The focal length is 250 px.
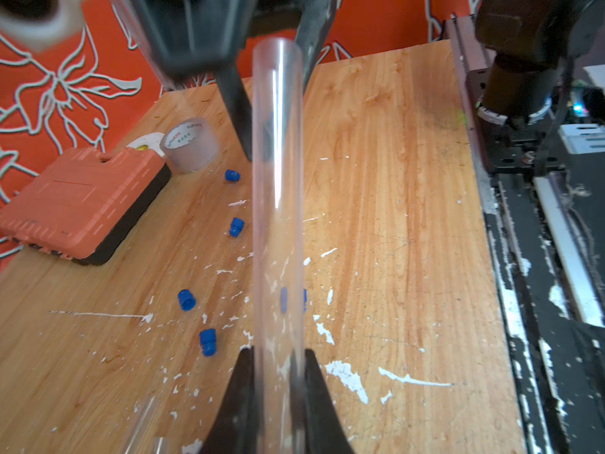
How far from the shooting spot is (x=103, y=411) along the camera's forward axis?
240mm

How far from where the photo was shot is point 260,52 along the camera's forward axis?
7.3cm

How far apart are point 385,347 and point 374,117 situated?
315 millimetres

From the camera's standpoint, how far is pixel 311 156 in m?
0.39

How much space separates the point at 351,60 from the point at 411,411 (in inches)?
22.17

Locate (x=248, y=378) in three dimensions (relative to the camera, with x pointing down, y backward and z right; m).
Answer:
(0.039, -0.070, -0.015)

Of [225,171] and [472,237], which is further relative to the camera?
[225,171]

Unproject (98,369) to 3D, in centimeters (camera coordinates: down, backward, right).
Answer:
(14.5, -26.6, -22.3)

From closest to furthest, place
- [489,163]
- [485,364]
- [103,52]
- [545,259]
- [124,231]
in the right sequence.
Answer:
[485,364] → [545,259] → [489,163] → [124,231] → [103,52]

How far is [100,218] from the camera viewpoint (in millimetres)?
338

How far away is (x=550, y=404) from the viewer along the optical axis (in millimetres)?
185

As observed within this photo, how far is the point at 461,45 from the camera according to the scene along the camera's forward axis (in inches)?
18.38

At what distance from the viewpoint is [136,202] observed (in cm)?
38.3

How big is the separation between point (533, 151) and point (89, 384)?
1.750 feet

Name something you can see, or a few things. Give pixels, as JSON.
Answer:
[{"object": "clear test tube", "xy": [277, 188]}, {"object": "clear tape roll", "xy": [192, 143]}]

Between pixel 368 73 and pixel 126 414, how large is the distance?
1.910 ft

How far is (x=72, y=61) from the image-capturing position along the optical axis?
0.52m

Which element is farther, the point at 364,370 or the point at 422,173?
the point at 422,173
